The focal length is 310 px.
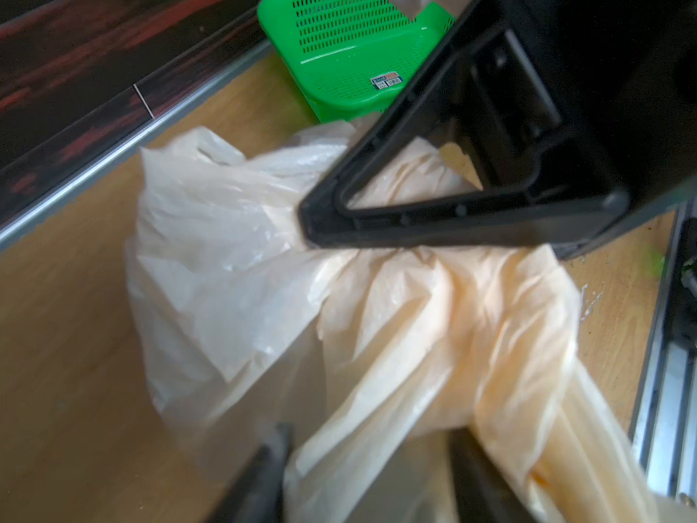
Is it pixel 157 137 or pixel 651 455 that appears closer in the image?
pixel 651 455

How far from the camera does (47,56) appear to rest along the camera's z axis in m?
0.355

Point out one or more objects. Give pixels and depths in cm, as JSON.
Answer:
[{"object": "green perforated basket", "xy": [342, 43], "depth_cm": 53.8}]

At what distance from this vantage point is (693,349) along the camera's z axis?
1.105ft

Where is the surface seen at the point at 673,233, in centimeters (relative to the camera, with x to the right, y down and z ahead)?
(46.7, -3.8, 41.2)

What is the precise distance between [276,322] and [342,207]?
37mm

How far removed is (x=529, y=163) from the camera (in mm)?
76

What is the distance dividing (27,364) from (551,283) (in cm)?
46.2

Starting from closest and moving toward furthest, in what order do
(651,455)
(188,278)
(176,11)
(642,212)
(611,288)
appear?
(642,212) < (188,278) < (651,455) < (611,288) < (176,11)

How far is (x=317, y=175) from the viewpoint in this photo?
0.102 meters

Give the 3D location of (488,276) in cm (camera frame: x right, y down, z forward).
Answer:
(3.7, 0.4, 7.8)

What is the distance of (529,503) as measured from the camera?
61 millimetres

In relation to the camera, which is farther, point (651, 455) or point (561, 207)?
point (651, 455)

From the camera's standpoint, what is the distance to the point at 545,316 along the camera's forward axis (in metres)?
0.069

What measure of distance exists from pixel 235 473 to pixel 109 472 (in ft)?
0.909

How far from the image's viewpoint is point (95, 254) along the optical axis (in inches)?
15.01

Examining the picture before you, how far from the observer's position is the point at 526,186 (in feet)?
0.241

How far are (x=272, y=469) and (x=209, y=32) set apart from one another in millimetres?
600
